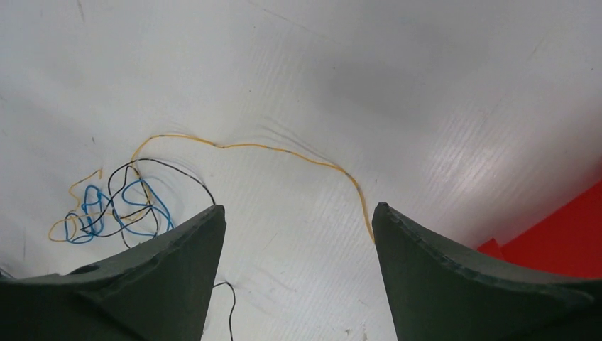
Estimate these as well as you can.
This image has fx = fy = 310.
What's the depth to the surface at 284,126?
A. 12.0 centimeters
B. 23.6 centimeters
B
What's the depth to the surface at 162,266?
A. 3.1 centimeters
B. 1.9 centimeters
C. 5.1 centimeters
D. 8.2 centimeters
D
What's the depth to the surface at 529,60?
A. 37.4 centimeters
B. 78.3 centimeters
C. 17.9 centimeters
C
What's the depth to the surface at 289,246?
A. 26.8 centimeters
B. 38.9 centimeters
A
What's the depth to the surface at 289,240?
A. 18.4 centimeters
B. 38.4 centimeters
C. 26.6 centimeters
C
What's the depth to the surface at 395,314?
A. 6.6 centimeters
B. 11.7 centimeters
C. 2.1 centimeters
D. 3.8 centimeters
B
